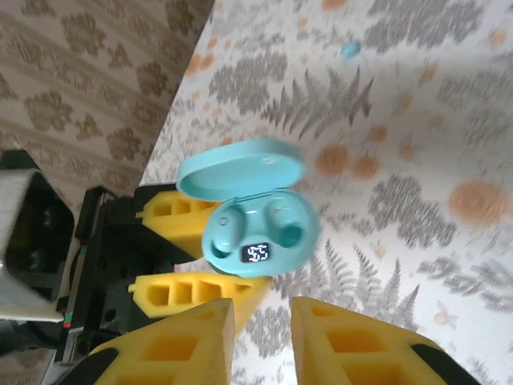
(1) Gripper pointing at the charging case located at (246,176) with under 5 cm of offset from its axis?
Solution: yes
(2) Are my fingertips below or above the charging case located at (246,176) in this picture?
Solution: below
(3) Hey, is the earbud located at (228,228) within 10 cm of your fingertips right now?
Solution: yes
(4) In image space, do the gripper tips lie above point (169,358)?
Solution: yes
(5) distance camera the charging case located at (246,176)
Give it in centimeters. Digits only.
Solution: 14.5
